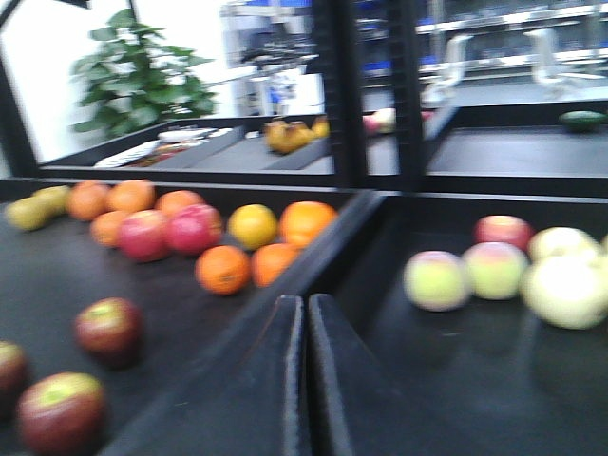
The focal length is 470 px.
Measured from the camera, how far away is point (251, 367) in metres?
0.083

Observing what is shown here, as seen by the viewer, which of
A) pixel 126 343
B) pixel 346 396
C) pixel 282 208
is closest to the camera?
pixel 346 396

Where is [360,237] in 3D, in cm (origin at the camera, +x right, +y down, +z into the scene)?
(9.3, 3.8, 74.9)

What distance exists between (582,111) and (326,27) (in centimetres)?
90.8

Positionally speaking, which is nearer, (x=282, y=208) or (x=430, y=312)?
(x=430, y=312)

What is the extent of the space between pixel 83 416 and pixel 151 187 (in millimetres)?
747

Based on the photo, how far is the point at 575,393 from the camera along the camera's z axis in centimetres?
46.4

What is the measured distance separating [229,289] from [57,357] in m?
0.240

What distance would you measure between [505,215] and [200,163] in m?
1.051

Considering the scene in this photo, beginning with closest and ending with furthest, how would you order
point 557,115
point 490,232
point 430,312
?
point 430,312, point 490,232, point 557,115

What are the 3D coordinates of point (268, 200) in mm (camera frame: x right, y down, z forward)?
(-72, -26, 1002)

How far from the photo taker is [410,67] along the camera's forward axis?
802 millimetres

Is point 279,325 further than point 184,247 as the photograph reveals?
No

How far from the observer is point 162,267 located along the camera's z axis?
33.53 inches

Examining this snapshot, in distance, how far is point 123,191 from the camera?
3.528 ft

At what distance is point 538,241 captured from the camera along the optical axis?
65.2 cm

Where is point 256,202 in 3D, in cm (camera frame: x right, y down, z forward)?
(-9.8, -2.2, 101.9)

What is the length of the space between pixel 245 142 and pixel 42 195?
0.810 meters

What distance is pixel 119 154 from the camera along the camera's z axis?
1726 millimetres

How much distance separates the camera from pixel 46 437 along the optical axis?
415 millimetres

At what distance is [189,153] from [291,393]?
1.572m

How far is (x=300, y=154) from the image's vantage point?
4.524ft

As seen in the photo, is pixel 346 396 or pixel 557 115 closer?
pixel 346 396
